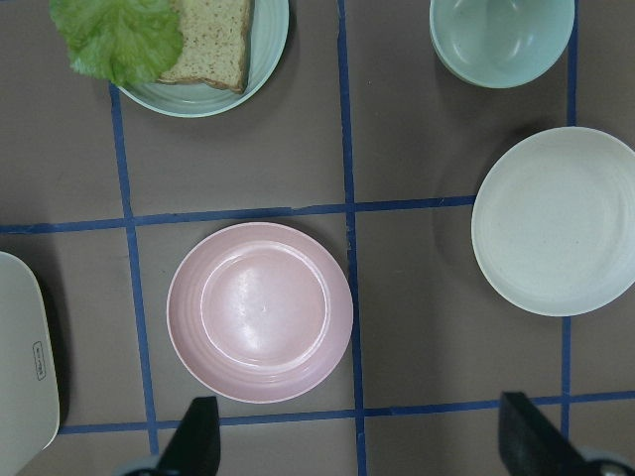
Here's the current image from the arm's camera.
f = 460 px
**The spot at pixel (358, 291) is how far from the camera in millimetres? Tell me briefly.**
529 millimeters from the camera.

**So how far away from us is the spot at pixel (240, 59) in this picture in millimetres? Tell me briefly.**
Its depth is about 462 millimeters.

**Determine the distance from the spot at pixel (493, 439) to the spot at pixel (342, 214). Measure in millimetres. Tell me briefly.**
About 332 millimeters apart.

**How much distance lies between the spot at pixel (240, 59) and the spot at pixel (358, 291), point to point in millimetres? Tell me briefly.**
Around 277 millimeters, point to point.

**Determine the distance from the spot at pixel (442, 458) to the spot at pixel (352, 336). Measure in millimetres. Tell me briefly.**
Roughly 192 millimeters in a straight line.

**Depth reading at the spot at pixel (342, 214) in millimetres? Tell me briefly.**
Estimated at 512 millimeters.

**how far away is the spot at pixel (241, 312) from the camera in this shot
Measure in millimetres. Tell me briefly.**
The depth is 529 millimeters.

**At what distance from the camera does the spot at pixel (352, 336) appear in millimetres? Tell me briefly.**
It's 540 millimeters away.

